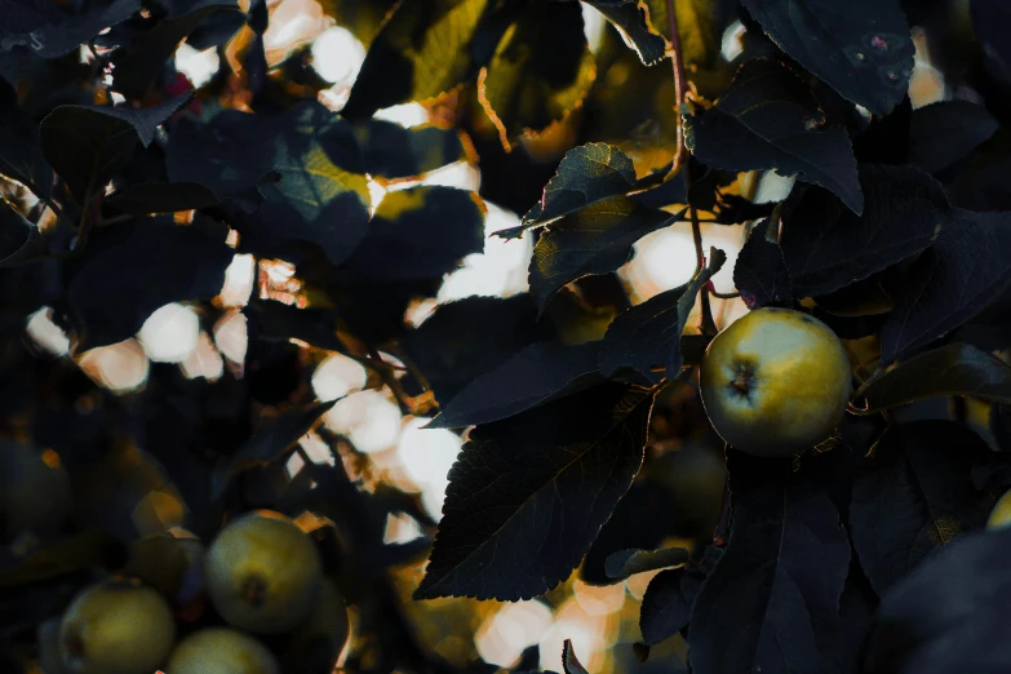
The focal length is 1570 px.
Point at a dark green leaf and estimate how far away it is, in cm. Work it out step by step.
Pixel: (536, 495)
Opposite edges: (428, 598), (639, 389)
Apparent size = sqrt((639 - 428)^2 + (598 - 389)^2) = 297 px
Actual size ≈ 10.8 cm
Distance from the camera = focal length * actual size / apparent size = 1570 * 10.8 / 297 = 57.1 cm
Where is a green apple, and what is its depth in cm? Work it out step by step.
Pixel: (775, 382)
Opposite edges: (706, 411), (845, 353)
Apparent size = sqrt((845 - 706)^2 + (411 - 353)^2) = 151 px
Actual size ≈ 5.1 cm
Distance from the camera = focal length * actual size / apparent size = 1570 * 5.1 / 151 = 53.0 cm
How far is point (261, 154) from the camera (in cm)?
74.5
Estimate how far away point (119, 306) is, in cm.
71.2
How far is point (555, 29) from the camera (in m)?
0.743
